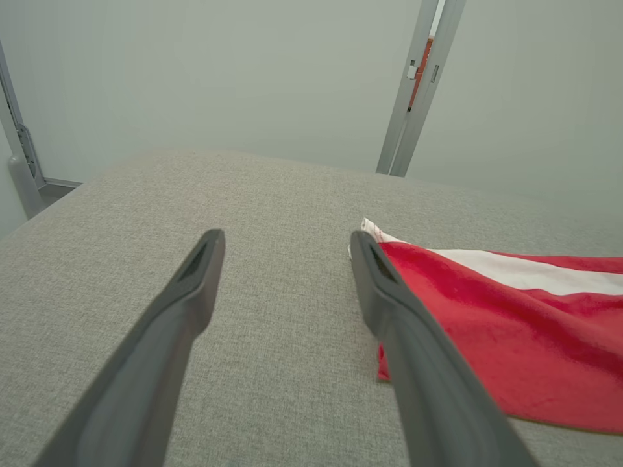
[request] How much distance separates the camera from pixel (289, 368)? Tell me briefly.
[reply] I'd say 8.3 inches.
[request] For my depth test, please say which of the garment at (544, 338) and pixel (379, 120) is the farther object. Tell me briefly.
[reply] Farther: pixel (379, 120)
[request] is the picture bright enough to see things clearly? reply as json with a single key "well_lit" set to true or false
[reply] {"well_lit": true}
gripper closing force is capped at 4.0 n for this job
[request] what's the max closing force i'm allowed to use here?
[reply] the closing force is capped at 4.0 n.
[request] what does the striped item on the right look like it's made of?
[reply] it looks like it's made of soft fabric.
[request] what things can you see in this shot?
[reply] there's a red and white cloth on a grey speckled surface, two dark gripper fingers, pale panels behind and some grey metal posts.
